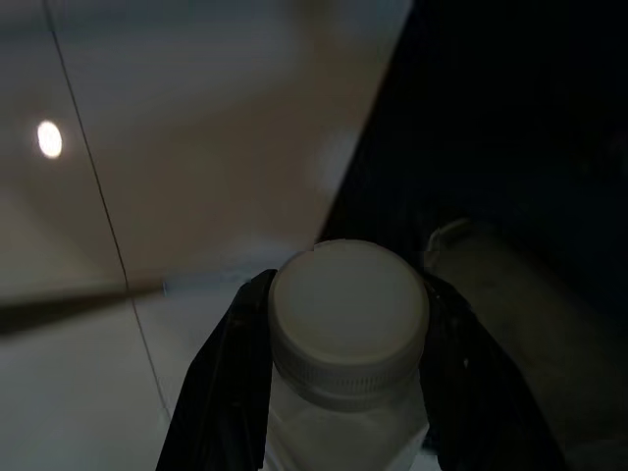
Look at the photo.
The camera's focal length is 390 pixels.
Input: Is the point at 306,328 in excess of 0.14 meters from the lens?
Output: no
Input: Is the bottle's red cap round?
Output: The cap is round, but it is white or pale grey rather than red.
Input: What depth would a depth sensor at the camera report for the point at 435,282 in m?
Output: 0.092
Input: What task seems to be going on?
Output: Gripping a capped bottle
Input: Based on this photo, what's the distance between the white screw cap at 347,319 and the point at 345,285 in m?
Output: 0.009
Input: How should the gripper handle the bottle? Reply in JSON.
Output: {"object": "bottle", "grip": "hold the sides with both fingers", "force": "gentle but firm", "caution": "keep it upright and avoid crushing it"}
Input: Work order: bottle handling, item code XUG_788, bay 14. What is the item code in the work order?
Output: The item code is XUG_788.
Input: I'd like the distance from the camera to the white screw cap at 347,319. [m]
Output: 0.083
